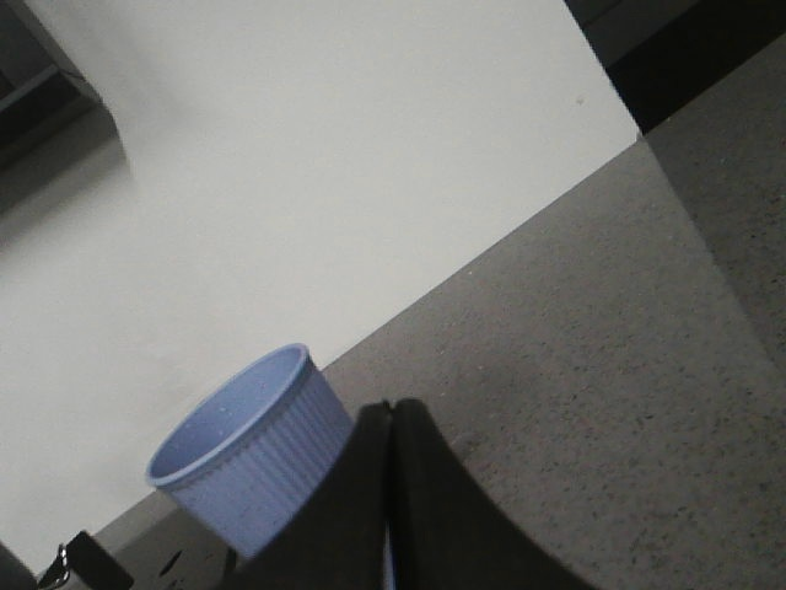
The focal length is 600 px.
### What is the full left/right, up/down, forward/back move of the jaws toward the pale blue ribbed cup? Measure in cm.
Left: 6.0 cm, down: 7.8 cm, forward: 9.8 cm

